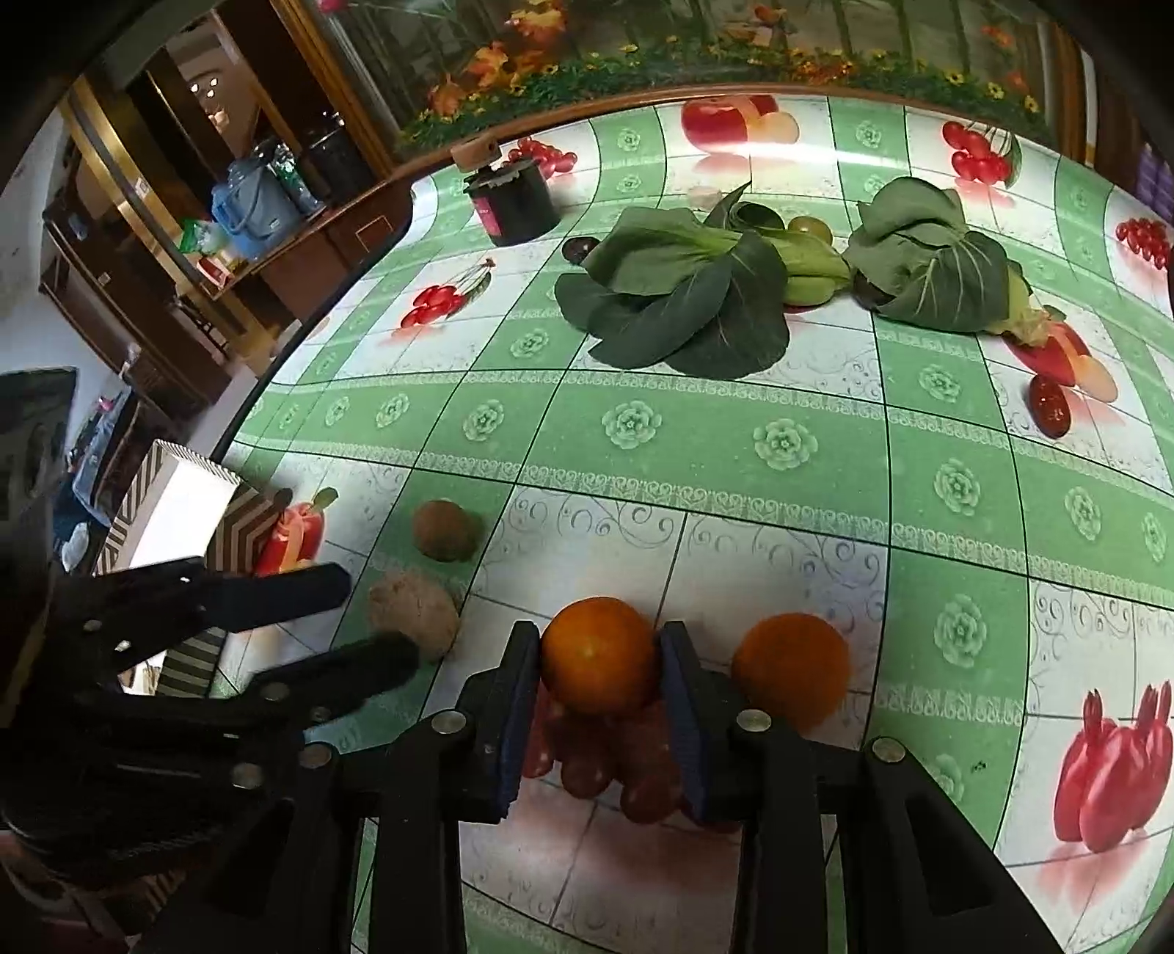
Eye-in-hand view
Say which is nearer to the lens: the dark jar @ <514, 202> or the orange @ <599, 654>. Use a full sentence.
In the comparison between the dark jar @ <514, 202> and the orange @ <599, 654>, the closer to the camera is the orange.

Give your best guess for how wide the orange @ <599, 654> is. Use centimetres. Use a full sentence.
The true width of the orange @ <599, 654> is 2.9 cm.

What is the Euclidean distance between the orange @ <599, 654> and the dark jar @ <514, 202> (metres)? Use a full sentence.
Going straight from the orange @ <599, 654> to the dark jar @ <514, 202> covers 0.306 m.

